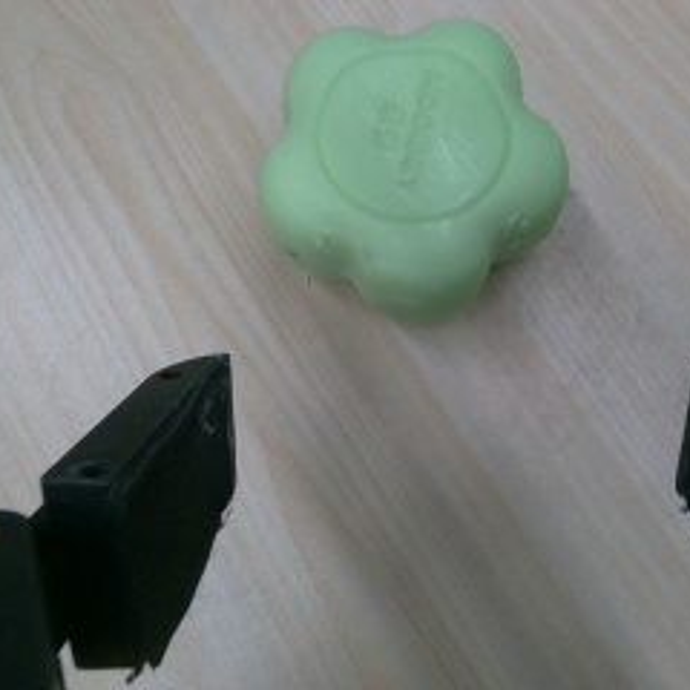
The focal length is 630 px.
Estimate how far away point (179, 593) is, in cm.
7.6
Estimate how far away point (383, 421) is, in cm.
14.9
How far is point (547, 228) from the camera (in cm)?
13.3
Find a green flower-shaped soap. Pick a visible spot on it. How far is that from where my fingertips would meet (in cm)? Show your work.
Where the fingertips would meet: pixel (445, 381), depth ≈ 11.2 cm
Green flower-shaped soap: pixel (412, 191), depth ≈ 12.2 cm
Ahead = object depth - fingertip depth = 12.2 - 11.2 = 1.0 cm
Right of the fingertips ≈ -0.6 cm
Down from the fingertips ≈ -3.6 cm
Total distance = √(ahead² + right² + down²) = √(1.0² + (-0.6)² + (-3.6)²) = 3.8 cm
